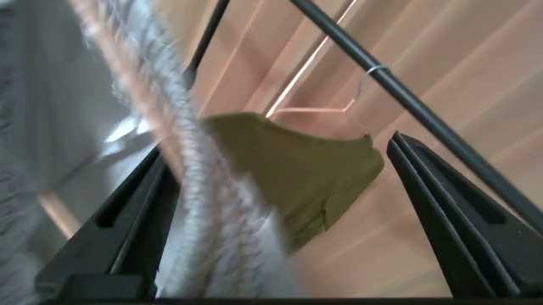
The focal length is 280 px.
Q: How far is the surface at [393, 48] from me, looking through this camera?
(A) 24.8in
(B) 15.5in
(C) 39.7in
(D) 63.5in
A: A
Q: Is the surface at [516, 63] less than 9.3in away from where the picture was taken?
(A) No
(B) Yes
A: A
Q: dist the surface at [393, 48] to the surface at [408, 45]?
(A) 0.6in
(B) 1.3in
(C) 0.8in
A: B
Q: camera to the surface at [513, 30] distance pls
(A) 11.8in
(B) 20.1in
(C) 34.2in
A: B
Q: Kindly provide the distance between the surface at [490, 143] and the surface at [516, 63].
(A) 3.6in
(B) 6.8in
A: B
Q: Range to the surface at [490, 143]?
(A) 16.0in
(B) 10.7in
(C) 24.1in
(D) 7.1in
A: C
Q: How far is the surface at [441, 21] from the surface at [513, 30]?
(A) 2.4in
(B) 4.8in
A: B
